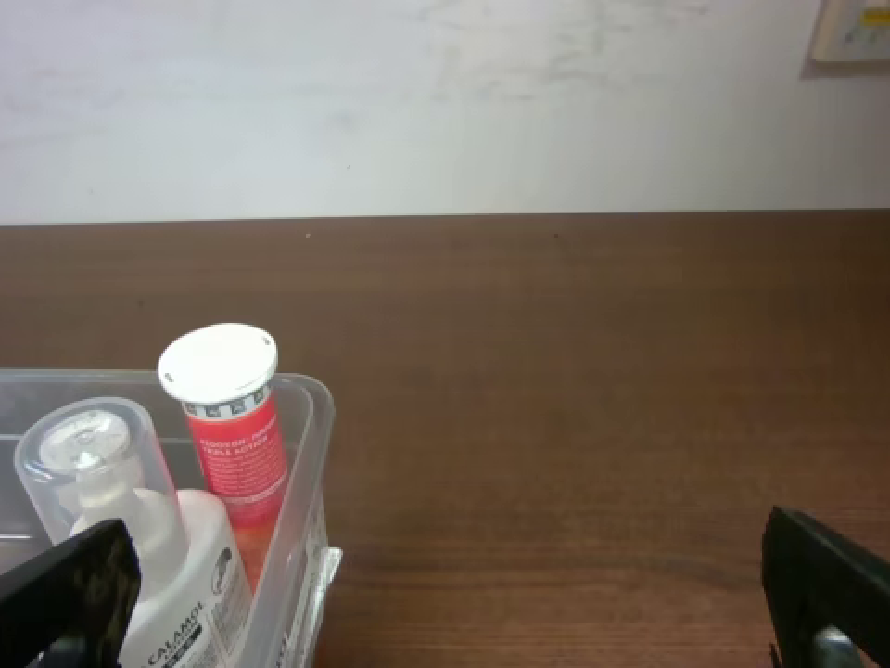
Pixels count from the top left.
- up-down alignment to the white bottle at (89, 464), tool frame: down: 35 millimetres
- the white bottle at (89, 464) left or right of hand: left
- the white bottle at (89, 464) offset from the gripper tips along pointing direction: 68 millimetres
